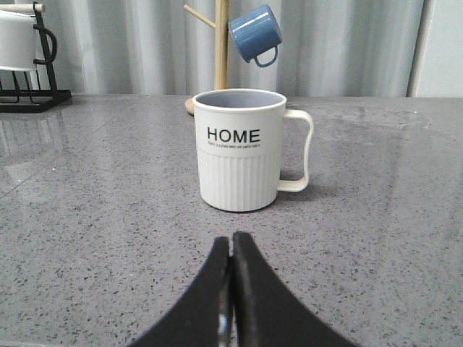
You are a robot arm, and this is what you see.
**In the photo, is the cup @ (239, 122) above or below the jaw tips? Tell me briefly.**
In the photo, the cup @ (239, 122) is above the jaw tips.

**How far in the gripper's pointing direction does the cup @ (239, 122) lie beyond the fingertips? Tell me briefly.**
Close to 16.8 centimetres.

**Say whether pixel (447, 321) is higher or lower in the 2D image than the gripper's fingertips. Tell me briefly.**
Pixel (447, 321) is lower in the 2D image.

